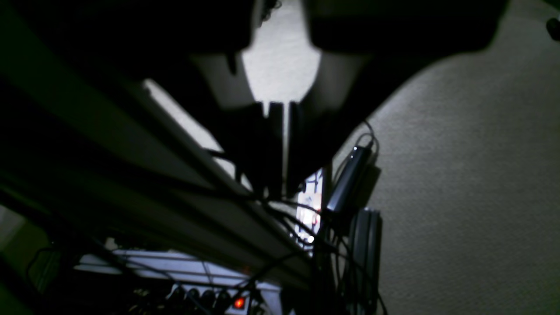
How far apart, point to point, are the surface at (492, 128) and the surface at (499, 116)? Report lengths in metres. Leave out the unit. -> 0.040
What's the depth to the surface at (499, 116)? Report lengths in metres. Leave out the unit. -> 0.524
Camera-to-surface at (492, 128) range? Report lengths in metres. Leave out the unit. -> 0.514
